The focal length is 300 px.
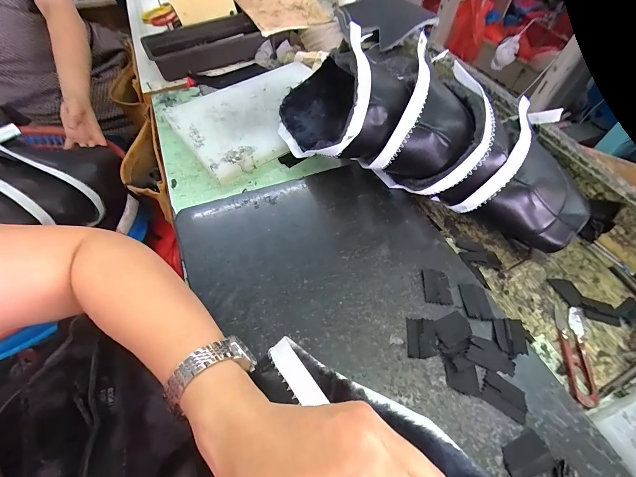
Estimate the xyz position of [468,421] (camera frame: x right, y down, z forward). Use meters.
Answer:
(0.132, 0.161, 0.259)

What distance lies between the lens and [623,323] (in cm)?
33.9

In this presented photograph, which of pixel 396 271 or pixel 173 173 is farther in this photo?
pixel 173 173

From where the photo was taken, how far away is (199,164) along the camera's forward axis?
0.483 m

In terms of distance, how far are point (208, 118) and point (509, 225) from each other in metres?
0.507

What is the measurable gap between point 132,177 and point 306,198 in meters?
0.429

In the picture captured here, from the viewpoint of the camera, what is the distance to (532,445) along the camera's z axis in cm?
24.7

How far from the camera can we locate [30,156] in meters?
0.529

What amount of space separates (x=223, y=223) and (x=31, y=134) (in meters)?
0.680

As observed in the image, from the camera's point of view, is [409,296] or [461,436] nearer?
[461,436]

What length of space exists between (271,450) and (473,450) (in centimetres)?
20.8

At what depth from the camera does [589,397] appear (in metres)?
0.292

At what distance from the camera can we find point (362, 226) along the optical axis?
38.3 centimetres

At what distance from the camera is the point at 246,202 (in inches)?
15.63

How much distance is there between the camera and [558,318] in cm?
34.1

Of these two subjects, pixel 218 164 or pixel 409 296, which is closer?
pixel 409 296

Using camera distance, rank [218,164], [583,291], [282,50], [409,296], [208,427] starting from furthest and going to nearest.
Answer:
[282,50] → [218,164] → [583,291] → [409,296] → [208,427]

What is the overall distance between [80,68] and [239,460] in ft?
3.560

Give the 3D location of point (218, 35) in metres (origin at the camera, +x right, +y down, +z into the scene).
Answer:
(-0.247, -0.505, 0.734)

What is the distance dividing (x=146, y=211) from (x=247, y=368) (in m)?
0.552

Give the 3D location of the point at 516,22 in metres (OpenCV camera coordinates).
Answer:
(1.412, -1.539, 2.102)

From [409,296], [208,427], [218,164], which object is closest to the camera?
[208,427]

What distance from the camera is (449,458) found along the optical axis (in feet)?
0.744
